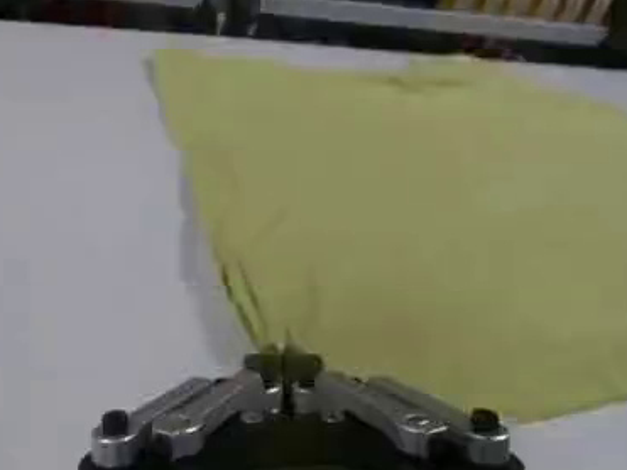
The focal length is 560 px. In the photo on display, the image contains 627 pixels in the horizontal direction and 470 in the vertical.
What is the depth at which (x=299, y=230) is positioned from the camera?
32.5 cm

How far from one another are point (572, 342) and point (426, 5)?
1098 millimetres

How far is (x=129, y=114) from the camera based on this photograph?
0.40 m

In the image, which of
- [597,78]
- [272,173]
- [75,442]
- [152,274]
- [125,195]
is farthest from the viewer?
[597,78]

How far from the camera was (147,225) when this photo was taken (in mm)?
300

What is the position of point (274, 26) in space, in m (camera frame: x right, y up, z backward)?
(-0.094, 0.496, -1.313)

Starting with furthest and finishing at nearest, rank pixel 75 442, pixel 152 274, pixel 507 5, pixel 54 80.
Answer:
pixel 507 5, pixel 54 80, pixel 152 274, pixel 75 442

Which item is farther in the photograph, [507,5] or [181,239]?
[507,5]

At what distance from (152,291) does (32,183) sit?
0.372 ft

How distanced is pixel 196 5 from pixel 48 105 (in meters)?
0.75

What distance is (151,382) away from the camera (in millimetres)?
218

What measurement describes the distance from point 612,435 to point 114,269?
23.8cm

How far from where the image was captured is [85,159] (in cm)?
33.9

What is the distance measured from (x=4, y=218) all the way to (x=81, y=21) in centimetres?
97.2

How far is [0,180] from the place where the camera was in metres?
0.30

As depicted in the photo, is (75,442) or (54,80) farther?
(54,80)

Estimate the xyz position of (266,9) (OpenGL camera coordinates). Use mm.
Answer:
(-95, 445, -1087)

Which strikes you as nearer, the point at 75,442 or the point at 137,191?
the point at 75,442

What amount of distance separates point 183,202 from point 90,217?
0.06 meters

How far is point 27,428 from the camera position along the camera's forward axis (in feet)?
0.62

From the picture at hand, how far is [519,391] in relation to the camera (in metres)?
0.27

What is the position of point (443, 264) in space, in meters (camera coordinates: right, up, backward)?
(0.073, -0.017, -0.330)

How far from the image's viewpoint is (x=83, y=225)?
287 mm
